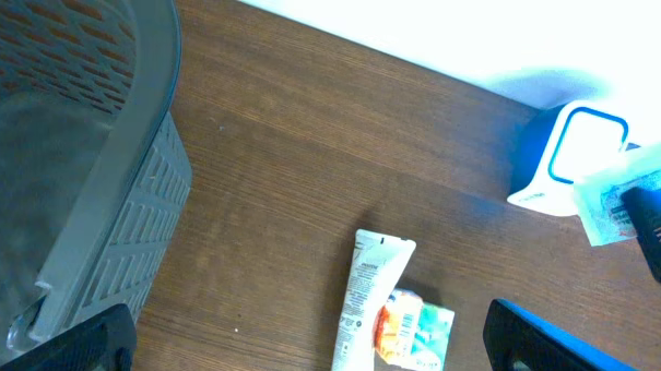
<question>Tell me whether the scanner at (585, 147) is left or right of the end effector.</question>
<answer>right</answer>
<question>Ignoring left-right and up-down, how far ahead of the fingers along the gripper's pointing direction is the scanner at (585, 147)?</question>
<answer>31.5 centimeters</answer>
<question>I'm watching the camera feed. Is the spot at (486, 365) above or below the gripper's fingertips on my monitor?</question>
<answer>below</answer>
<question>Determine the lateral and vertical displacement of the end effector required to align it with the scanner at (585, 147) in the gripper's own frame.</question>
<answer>31.1 centimeters right, 5.4 centimeters down</answer>
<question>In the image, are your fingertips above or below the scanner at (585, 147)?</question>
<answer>below</answer>
